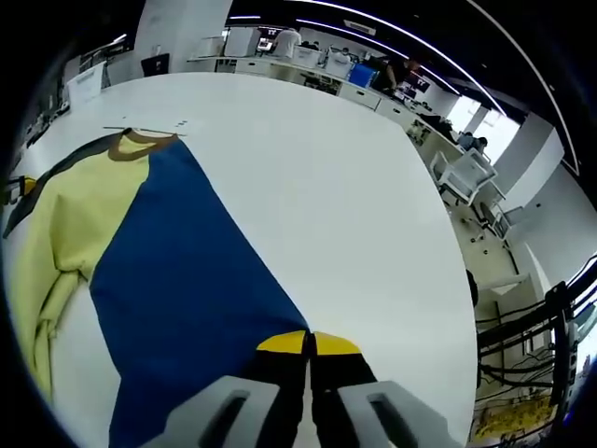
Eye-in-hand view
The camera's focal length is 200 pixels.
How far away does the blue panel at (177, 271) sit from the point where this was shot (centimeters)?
Its depth is about 11.5 centimeters.
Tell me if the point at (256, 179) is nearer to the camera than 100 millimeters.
no
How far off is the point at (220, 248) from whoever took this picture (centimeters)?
Its depth is about 13.7 centimeters.
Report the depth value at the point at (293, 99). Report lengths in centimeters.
Depth: 42.7 centimeters.
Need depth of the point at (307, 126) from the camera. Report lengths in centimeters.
I'd say 32.6 centimeters.
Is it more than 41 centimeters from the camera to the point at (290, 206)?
no
